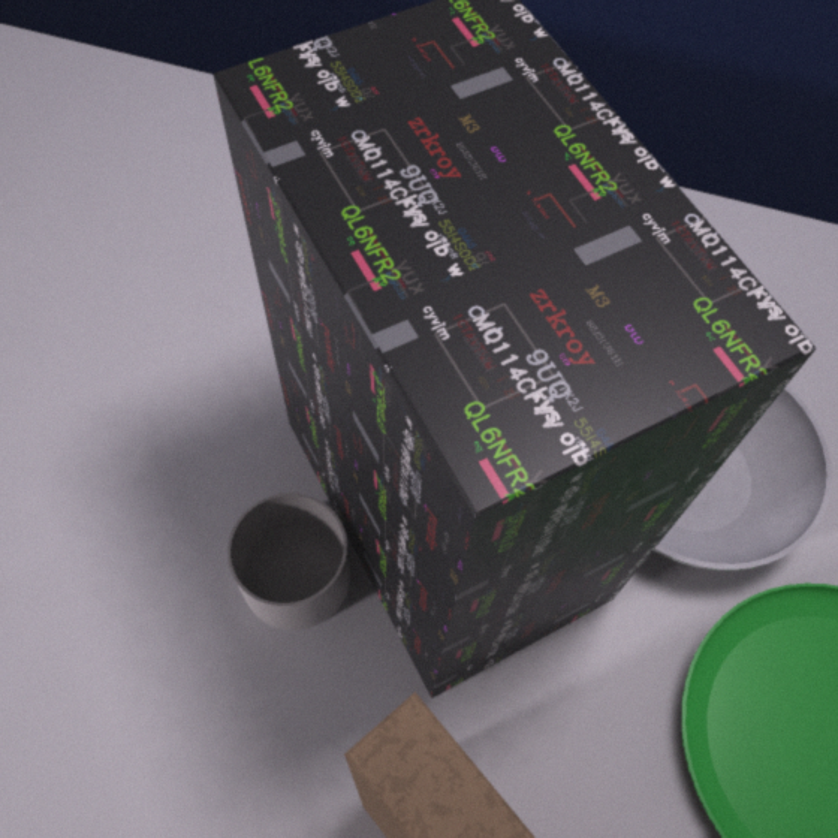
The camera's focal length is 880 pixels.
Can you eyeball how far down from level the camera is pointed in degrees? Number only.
62
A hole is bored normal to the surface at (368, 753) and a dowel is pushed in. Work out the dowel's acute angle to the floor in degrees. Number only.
90
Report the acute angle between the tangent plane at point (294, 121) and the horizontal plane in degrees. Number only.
0
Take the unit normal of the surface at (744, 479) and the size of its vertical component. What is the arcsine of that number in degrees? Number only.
88
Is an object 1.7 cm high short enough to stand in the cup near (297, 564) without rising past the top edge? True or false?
True.
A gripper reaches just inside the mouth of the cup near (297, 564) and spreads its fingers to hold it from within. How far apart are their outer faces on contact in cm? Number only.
4.6
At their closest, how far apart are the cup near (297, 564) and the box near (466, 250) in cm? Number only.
0.4
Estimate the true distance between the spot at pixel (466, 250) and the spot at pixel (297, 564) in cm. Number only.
21.5
